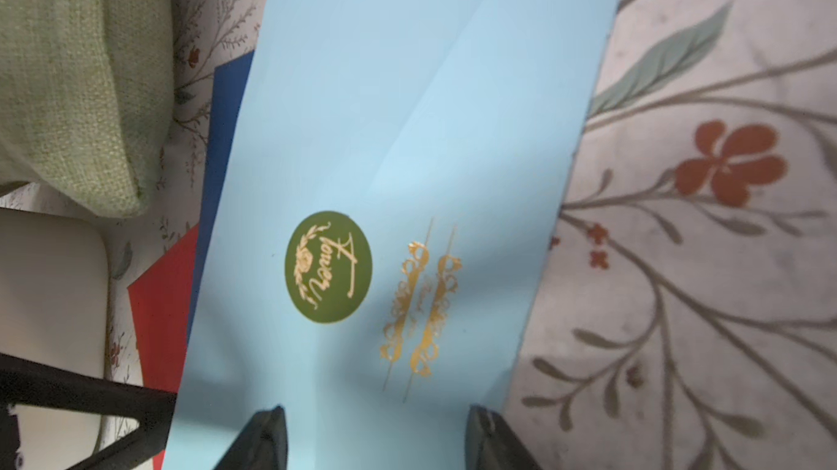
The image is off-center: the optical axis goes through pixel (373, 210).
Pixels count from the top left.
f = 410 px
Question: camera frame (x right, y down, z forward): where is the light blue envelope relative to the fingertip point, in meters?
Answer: 0.015, -0.087, 0.023

